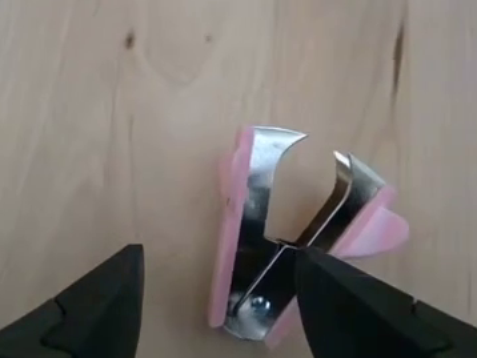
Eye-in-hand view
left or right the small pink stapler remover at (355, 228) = right
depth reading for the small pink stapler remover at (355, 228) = 5 in
